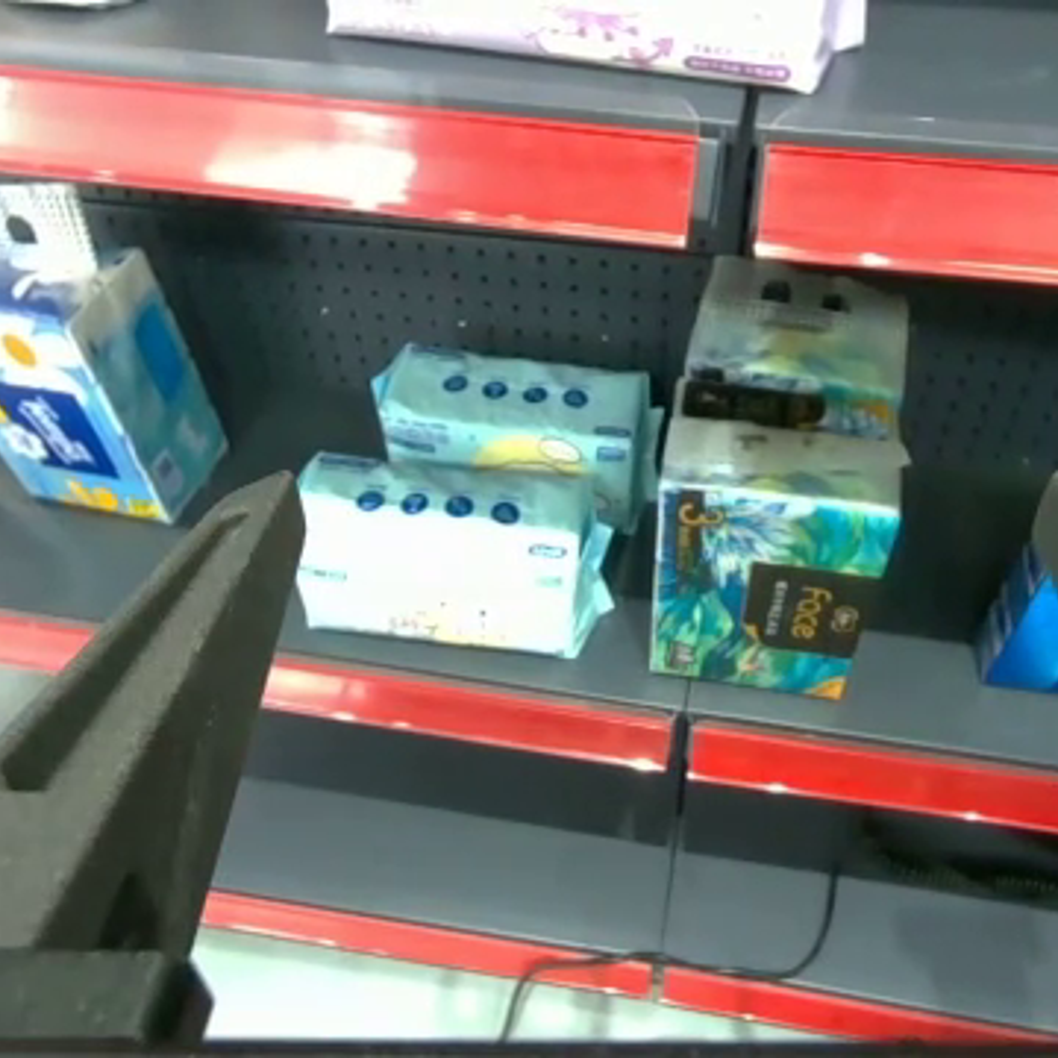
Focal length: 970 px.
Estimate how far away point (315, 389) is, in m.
0.85
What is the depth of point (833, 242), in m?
0.35
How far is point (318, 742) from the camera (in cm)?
103.8
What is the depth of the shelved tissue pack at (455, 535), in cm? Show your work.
Physical size ≈ 12.0 cm
Endpoints: (445, 642), (462, 467)
Apparent size = sqrt((462 - 445)^2 + (642 - 467)^2) = 176 px
Distance = focal length * physical size / apparent size = 970 * 12.0 / 176 = 66.1 cm
